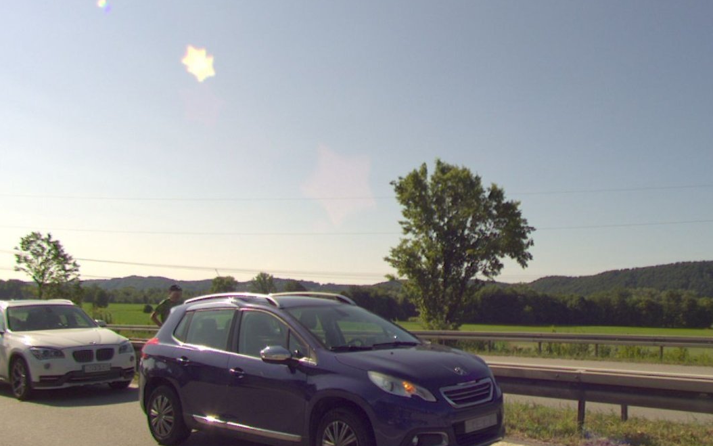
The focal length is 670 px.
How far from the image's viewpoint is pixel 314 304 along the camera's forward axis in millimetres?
6531

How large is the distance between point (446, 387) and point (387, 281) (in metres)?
25.9

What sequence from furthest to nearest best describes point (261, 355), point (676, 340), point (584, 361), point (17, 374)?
1. point (584, 361)
2. point (676, 340)
3. point (17, 374)
4. point (261, 355)

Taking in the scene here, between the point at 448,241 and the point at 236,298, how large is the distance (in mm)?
23958

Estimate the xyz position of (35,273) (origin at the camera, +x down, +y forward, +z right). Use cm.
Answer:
(485, 6754, -3128)

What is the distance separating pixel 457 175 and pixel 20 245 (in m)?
50.1

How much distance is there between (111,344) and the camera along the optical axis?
10977 mm

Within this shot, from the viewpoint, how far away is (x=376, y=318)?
22.2 ft

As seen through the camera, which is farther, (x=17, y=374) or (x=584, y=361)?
(x=584, y=361)

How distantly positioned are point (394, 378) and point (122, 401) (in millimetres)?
6650

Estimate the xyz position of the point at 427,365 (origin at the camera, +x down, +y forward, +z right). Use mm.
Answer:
(1121, 5381, 577)

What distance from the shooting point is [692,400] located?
19.5ft

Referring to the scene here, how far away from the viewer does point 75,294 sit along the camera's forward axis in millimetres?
65376

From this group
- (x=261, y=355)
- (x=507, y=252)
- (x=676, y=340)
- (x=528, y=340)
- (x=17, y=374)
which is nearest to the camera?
(x=261, y=355)

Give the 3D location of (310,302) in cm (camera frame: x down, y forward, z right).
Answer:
(75, 654, -44)

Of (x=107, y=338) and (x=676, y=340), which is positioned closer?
(x=107, y=338)

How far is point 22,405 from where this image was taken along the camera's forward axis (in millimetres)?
10232

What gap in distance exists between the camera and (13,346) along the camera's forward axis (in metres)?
10.8

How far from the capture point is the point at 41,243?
66.1 meters

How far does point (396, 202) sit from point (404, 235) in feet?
5.92

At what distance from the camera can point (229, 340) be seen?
719 centimetres

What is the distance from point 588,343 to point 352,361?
664 inches

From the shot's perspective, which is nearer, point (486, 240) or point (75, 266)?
point (486, 240)
